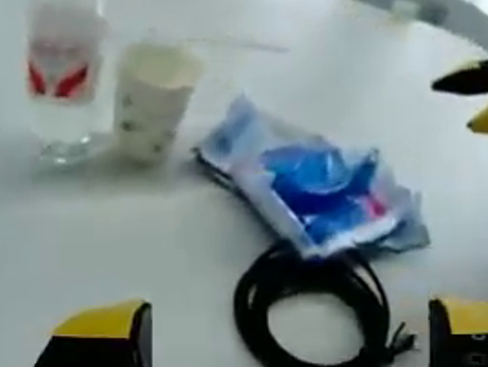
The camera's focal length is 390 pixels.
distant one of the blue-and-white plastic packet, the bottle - The blue-and-white plastic packet
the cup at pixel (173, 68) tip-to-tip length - 9.5 centimetres
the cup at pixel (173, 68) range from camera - 31.0 centimetres
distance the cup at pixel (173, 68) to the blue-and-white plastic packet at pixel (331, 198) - 16.7 centimetres
